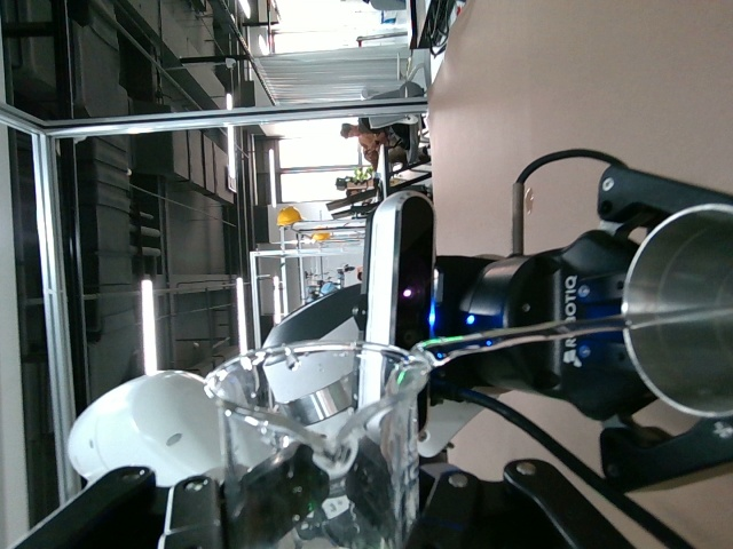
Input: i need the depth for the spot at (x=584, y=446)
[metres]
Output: 0.475 m
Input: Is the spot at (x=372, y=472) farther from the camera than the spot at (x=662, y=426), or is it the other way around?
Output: the spot at (x=662, y=426)
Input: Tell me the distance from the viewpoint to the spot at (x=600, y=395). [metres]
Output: 0.168 m
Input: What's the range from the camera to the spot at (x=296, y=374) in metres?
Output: 0.124 m
